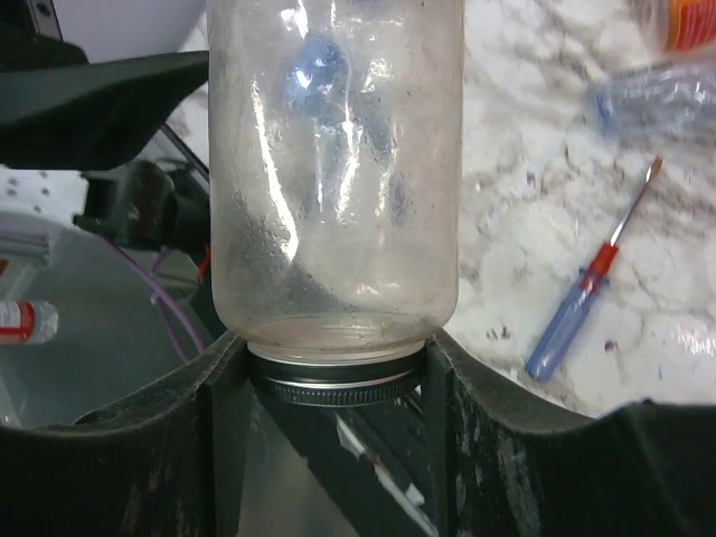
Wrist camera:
please estimate depth for the spot at pixel (655, 308)
12.9 inches

Which one is less deep in the scene, the spot at pixel (495, 22) or the spot at pixel (59, 165)?
the spot at pixel (59, 165)

whether the spot at pixel (274, 349) is farther from the viewer than the spot at pixel (604, 330)
no

I want to know how far the spot at pixel (505, 153) is from the camera.
15.5 inches

Estimate how far the spot at pixel (59, 165) lies from the spot at pixel (655, 308) in the physical scene.
15.2 inches

depth from camera for the spot at pixel (474, 423)
3.0 inches

Please estimate how far the spot at pixel (505, 153) lies from the spot at pixel (474, 423).
14.1 inches

